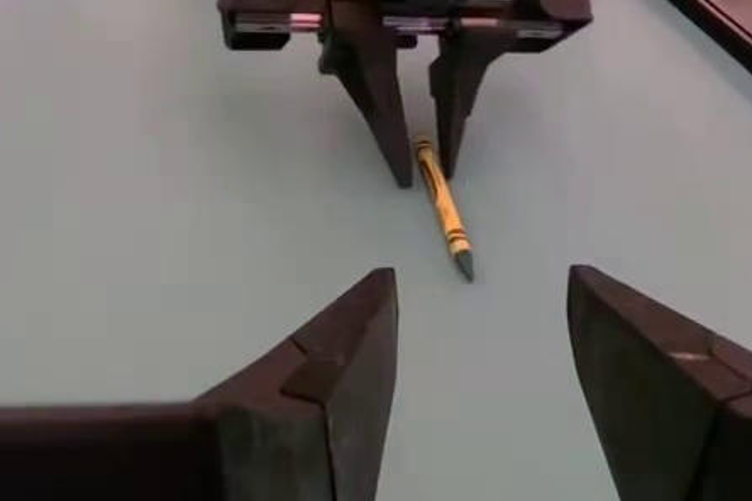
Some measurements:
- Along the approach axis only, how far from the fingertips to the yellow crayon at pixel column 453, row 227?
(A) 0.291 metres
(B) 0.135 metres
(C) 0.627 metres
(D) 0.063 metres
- B
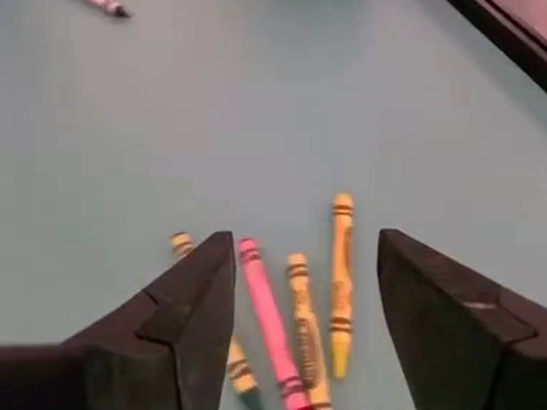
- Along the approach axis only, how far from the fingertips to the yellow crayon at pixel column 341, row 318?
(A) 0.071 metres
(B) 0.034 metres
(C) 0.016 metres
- A
